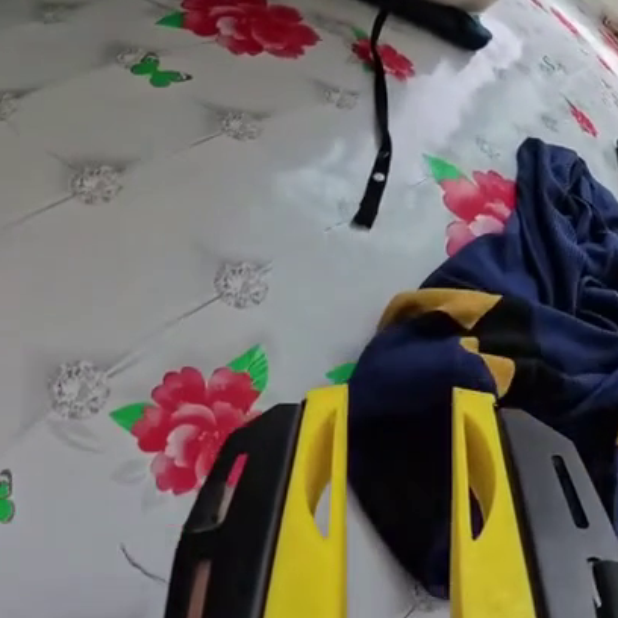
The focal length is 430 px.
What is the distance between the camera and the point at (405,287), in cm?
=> Estimated at 41.5 cm.
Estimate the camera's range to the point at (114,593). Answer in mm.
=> Maybe 223 mm.
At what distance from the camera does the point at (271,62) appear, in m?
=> 0.497 m.
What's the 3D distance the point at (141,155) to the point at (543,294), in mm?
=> Around 454 mm, point to point.
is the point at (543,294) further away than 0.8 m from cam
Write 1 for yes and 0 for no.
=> 0
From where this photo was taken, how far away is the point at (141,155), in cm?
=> Roughly 37.9 cm from the viewpoint.
